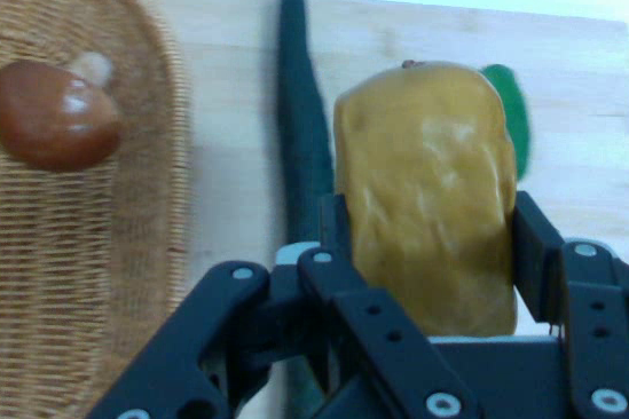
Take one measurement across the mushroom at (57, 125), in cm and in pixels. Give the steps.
Actual span ≈ 5.9 cm
Opposite edges: (50, 65), (64, 171)
Span in the image = √((64 - 50)² + (171 - 65)²) = 107 px
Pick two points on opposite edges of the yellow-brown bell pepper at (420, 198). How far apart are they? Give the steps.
Actual span ≈ 4.4 cm
Opposite edges: (344, 198), (515, 198)
Span in the image = 515 - 344 = 171 px
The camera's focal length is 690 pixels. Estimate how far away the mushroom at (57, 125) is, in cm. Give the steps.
Distance = focal length × actual span / span in the image = 690 × 5.9 / 107 = 38.0 cm
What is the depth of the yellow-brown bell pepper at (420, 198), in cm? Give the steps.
Distance = focal length × actual span / span in the image = 690 × 4.4 / 171 = 17.8 cm
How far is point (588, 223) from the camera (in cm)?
48.7
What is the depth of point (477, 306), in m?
0.173
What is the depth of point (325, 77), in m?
0.483
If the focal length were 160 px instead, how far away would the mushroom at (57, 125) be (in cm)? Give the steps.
Distance = focal length × actual span / span in the image = 160 × 5.9 / 107 = 8.8 cm
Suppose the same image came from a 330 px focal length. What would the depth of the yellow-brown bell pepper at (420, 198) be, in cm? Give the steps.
Distance = focal length × actual span / span in the image = 330 × 4.4 / 171 = 8.5 cm
